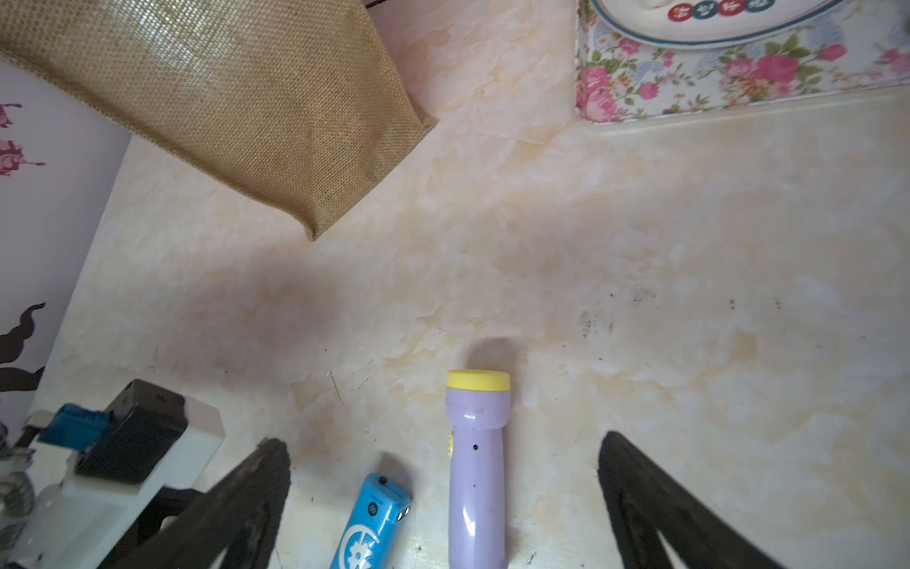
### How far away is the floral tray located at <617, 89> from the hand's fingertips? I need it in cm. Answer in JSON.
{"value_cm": 31.1}

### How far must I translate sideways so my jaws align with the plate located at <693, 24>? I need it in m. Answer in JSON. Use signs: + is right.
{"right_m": 0.203}

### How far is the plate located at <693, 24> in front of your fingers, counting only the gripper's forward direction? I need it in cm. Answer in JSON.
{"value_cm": 25.7}

